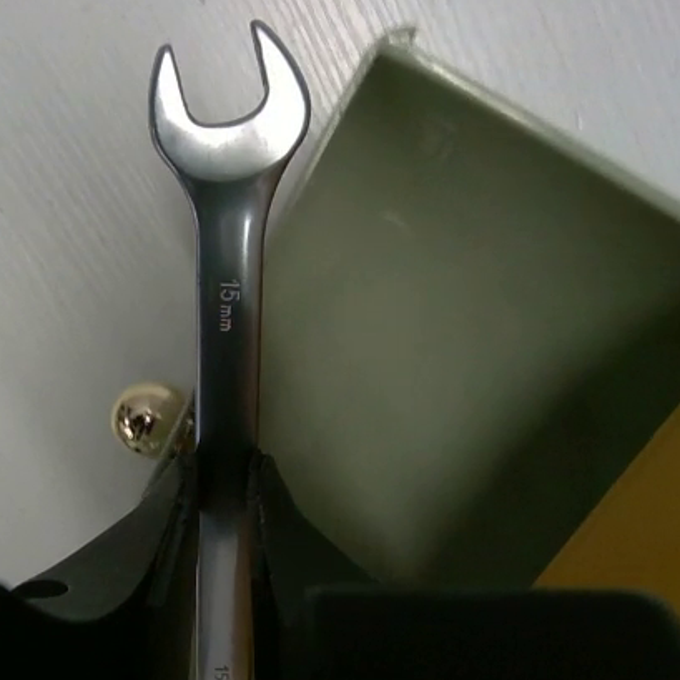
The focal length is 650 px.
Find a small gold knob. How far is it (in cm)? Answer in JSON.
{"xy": [142, 418], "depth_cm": 18.1}
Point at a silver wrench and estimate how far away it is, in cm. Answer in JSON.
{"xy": [226, 270], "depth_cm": 12.9}
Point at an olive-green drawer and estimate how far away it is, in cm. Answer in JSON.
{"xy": [471, 353], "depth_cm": 23.5}
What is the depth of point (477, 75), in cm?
20.7
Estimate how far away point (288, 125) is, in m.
0.121
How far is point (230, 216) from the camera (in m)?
0.126
